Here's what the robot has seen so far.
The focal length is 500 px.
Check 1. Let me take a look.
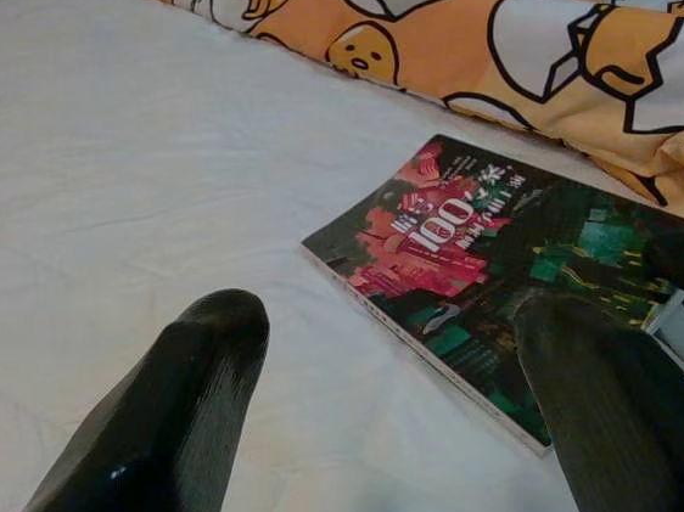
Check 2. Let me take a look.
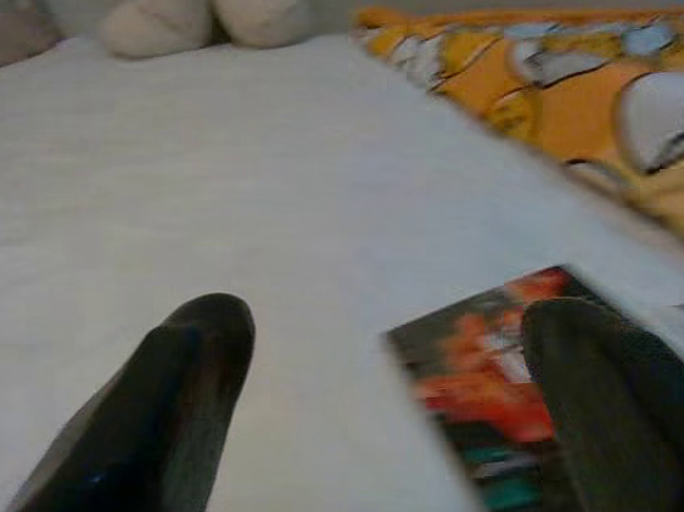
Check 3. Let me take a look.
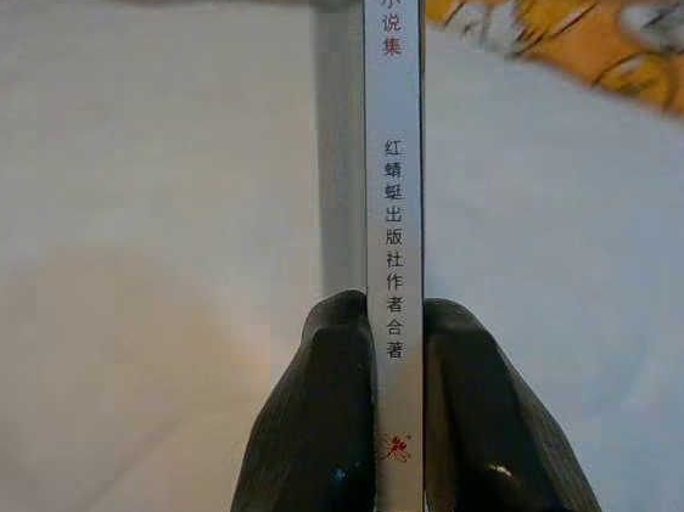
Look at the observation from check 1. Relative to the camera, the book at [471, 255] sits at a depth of 30.3cm.
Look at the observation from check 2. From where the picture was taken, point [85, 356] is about 34.5cm away.
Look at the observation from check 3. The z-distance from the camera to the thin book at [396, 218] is 7.8cm.
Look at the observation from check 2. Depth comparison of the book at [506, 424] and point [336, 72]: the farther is point [336, 72].
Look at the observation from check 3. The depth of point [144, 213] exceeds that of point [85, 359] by 11.4cm.
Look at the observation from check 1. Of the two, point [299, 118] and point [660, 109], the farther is point [299, 118].
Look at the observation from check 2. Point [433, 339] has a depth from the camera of 31.2cm.
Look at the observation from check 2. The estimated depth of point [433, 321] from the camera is 32.4cm.
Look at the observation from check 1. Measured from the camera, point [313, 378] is 26.9cm away.
